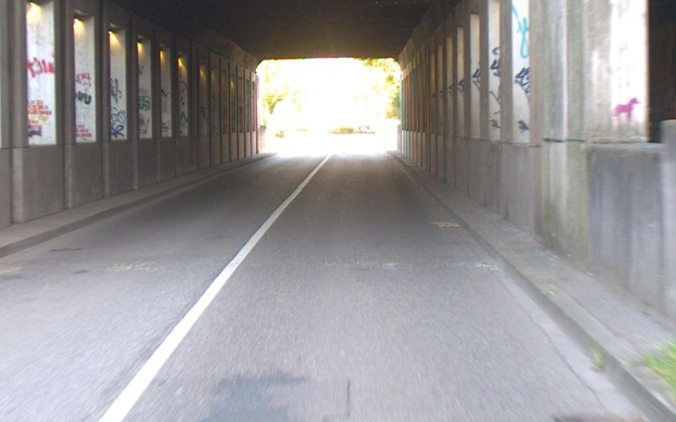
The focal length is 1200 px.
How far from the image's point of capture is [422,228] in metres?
18.1

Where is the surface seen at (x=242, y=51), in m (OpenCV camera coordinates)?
(-4.10, -6.49, 51.15)

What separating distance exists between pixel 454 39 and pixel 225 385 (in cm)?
2066

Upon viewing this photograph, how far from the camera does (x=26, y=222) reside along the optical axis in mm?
18119

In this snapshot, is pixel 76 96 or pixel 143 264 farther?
pixel 76 96

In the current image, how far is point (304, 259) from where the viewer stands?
13.8m

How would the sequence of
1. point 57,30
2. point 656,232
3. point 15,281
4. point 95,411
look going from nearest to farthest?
point 95,411 → point 656,232 → point 15,281 → point 57,30

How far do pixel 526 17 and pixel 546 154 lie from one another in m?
3.37

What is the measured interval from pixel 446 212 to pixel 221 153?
24440 millimetres

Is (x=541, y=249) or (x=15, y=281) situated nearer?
(x=15, y=281)

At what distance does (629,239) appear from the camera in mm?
9837

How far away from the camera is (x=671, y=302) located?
8.61 m

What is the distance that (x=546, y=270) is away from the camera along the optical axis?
11817 millimetres

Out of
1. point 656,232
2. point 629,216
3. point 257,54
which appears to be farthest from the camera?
point 257,54

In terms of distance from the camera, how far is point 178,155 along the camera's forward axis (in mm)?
33618

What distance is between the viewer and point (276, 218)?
19.3 m

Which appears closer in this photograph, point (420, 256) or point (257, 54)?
point (420, 256)

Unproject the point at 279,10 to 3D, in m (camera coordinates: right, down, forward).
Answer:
(-1.65, -5.46, 34.01)

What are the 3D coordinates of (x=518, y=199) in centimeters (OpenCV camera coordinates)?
(251, -16, 1663)

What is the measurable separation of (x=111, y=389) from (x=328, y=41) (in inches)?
1643

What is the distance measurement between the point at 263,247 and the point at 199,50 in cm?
2394

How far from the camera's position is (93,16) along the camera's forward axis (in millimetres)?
23004

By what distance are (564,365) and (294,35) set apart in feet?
119
